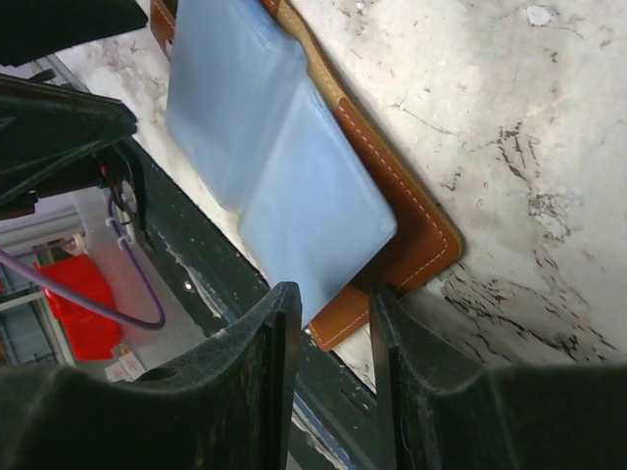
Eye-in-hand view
How far into the scene is the surface at (8, 299), counting from the camera? A rough figure will do. Approx. 2210 mm
What's farther from the viewpoint: the surface at (284, 239) or the surface at (231, 387)? The surface at (284, 239)
Is it more than 70 mm from the camera to the surface at (310, 85)? True or false? True
How far is the surface at (577, 265) from where the picture was taken? A rough figure will do. Approx. 91 mm
What depth would a depth sensor at the camera report for the surface at (145, 84)? A rough figure will do. Approx. 280 mm
Give me the depth of the surface at (130, 204). A rough figure will do. Approx. 384 mm
